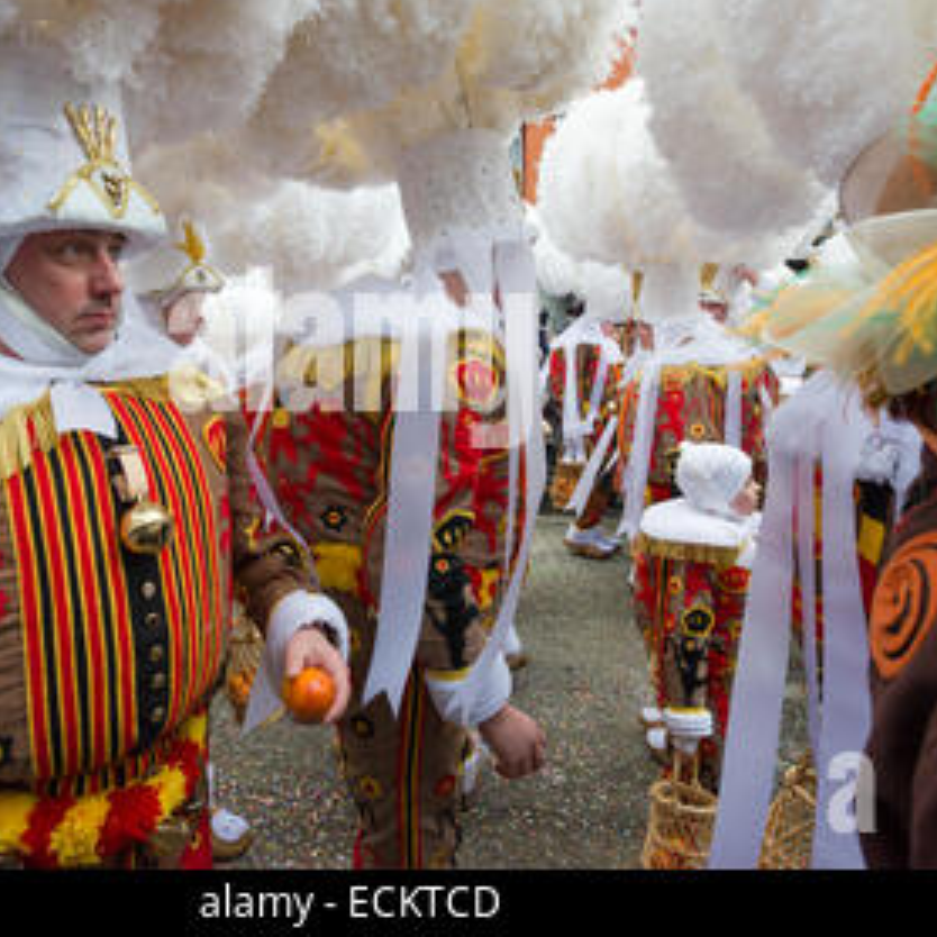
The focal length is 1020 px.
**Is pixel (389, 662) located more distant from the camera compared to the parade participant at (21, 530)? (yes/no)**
Yes

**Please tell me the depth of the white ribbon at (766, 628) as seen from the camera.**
About 1.49 meters

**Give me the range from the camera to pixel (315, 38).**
About 2.03 meters

